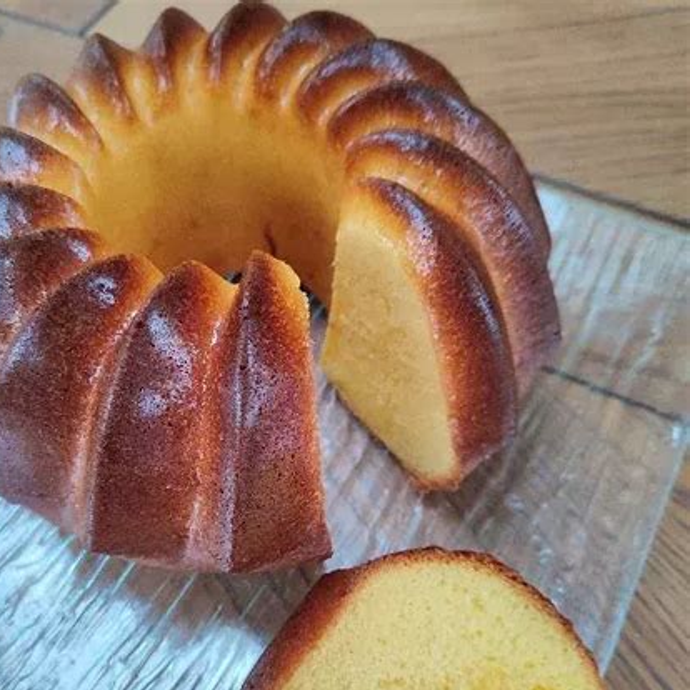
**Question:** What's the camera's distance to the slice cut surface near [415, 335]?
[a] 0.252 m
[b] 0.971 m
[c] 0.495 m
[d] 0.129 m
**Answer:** c

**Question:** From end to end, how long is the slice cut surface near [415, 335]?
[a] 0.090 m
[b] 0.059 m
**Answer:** a

